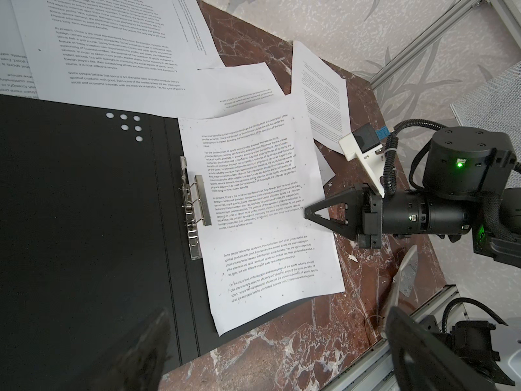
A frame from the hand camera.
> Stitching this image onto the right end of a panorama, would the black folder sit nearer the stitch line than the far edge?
yes
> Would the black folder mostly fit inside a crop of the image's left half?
yes
